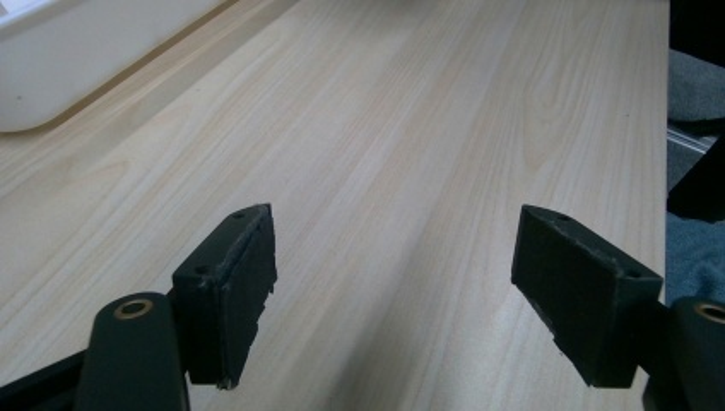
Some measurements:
**Question:** Can you tell if the spot at (x=28, y=281) is closer to the camera than the spot at (x=96, y=65)? Answer yes or no.
**Answer:** Yes

**Question:** Between the spot at (x=28, y=281) and the spot at (x=508, y=262), what's the distance? Use mm.
**Answer:** 187mm

**Question:** If you measured straight from the spot at (x=120, y=223) to the spot at (x=129, y=103) with a ruler, what would you get? Use mm.
**Answer:** 68mm

**Question:** Please tell me the depth of the spot at (x=508, y=262) as seen from the camera. Use mm.
**Answer:** 161mm

**Question:** Which is at less depth: the spot at (x=120, y=223) or the spot at (x=570, y=127)?
**Answer:** The spot at (x=120, y=223)

